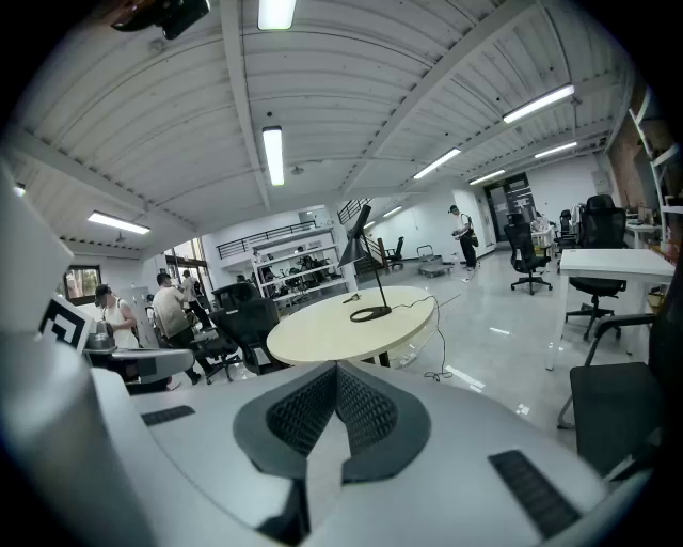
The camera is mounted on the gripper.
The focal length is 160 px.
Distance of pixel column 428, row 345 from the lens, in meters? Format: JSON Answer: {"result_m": 1.56}
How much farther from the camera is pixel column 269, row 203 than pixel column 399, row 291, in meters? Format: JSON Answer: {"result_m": 2.19}
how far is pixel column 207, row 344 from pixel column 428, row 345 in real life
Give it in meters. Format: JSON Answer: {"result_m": 2.73}
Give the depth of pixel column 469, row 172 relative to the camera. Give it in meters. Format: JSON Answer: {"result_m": 3.94}
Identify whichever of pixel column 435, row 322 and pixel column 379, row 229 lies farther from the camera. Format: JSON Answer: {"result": "pixel column 379, row 229"}
